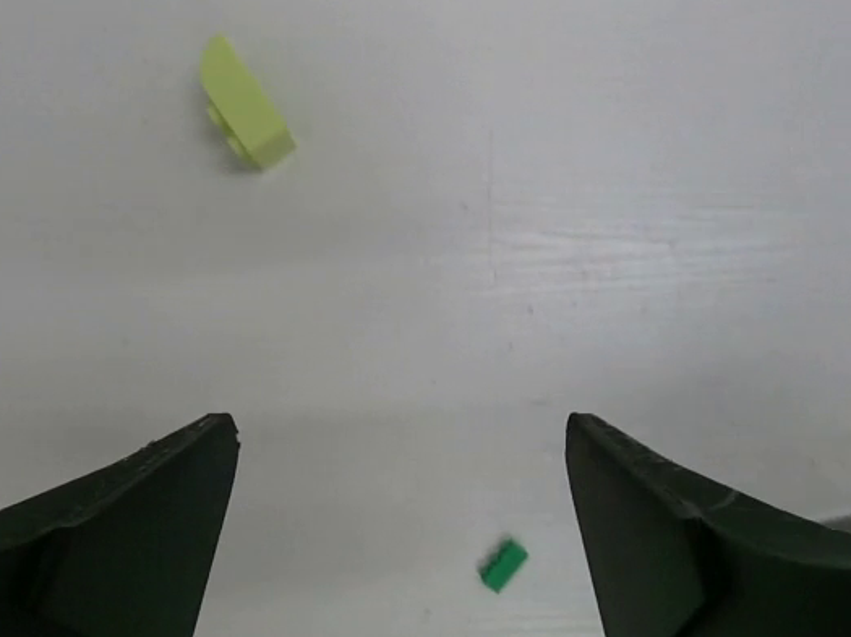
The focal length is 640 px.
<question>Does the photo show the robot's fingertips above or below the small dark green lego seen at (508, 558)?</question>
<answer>above</answer>
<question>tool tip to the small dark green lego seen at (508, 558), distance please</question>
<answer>roughly 177 millimeters</answer>
